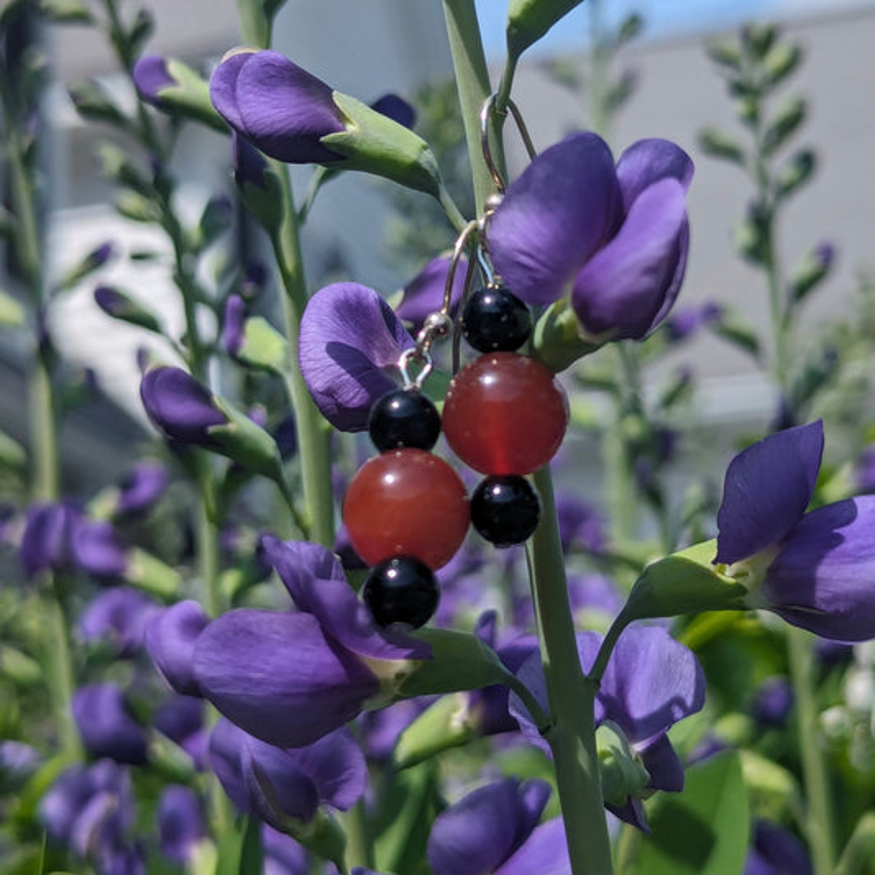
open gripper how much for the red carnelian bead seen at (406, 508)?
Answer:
11 mm
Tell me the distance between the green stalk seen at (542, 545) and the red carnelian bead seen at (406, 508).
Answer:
19 mm
